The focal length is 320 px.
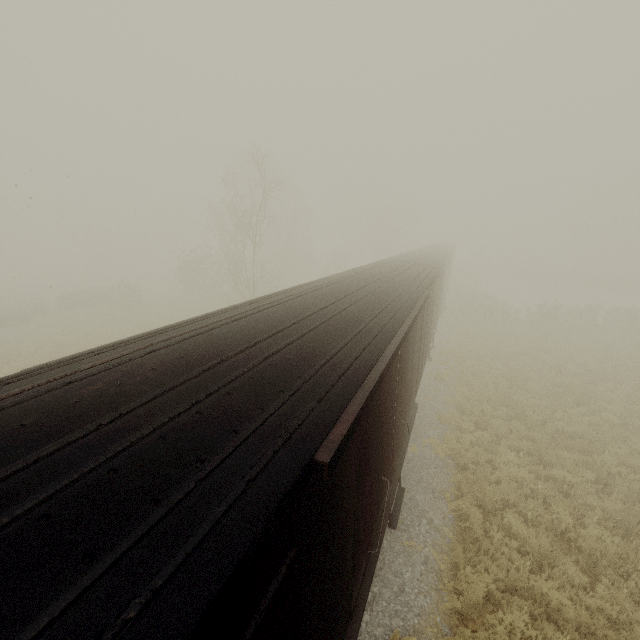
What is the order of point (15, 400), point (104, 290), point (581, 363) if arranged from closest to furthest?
point (15, 400), point (581, 363), point (104, 290)

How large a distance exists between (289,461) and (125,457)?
1.00m

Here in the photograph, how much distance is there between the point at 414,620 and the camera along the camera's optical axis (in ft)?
18.2

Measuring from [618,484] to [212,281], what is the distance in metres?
31.3

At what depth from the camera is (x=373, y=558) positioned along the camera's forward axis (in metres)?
5.13

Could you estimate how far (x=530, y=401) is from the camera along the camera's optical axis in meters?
13.0

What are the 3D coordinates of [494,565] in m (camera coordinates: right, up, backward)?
(3.73, -5.24, -6.84)

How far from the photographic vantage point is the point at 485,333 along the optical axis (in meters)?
21.7

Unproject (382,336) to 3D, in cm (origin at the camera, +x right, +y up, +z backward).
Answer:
(92, -24, -471)

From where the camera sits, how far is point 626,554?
6.73m

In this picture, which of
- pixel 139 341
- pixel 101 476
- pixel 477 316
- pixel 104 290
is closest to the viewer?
pixel 101 476

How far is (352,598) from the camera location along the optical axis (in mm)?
4207

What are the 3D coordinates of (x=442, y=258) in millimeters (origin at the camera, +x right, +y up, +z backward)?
(7333, 3682, -19156)

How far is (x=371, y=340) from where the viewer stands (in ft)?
14.4

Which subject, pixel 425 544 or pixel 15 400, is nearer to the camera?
pixel 15 400

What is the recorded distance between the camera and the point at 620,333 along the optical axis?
21969 mm

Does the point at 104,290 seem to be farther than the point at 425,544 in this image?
Yes

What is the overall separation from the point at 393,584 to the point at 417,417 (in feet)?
19.8

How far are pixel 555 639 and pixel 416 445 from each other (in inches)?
197

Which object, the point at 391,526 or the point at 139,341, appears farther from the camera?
the point at 391,526
